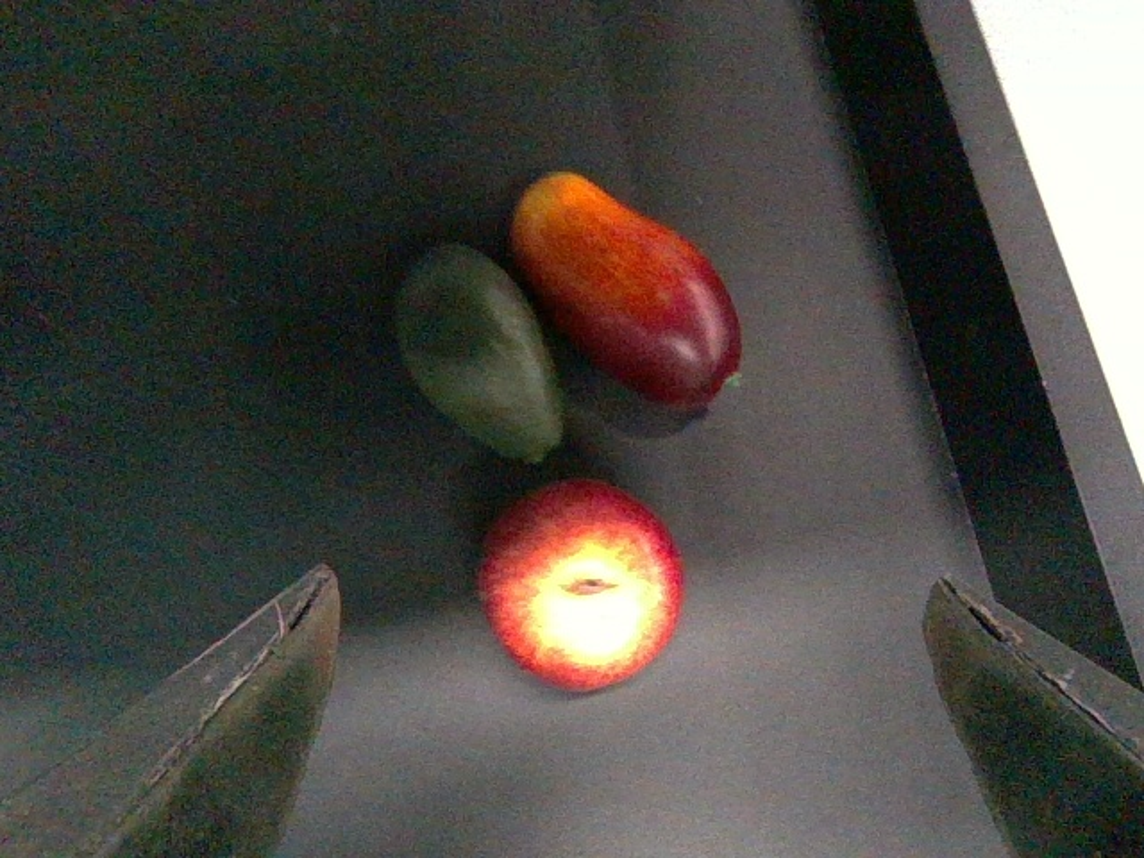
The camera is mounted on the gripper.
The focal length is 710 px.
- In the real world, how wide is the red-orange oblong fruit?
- 67 millimeters.
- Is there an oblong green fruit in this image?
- Yes.
